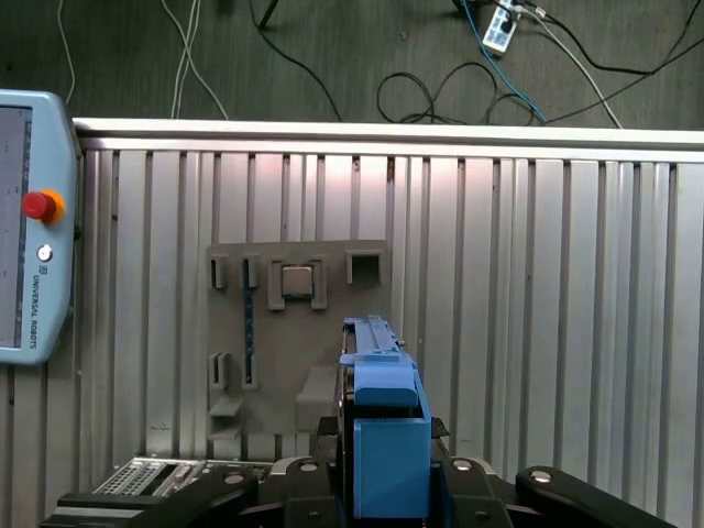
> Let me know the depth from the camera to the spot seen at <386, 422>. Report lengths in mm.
117 mm
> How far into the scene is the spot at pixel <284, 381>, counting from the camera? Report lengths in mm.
495 mm
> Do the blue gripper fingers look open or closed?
The gripper looks closed.
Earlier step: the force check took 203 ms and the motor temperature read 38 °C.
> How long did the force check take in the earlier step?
203 ms
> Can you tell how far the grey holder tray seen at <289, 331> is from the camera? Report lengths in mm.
493 mm
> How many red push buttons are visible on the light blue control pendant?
There is one red push button.
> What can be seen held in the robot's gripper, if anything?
No object can be seen held in the gripper.
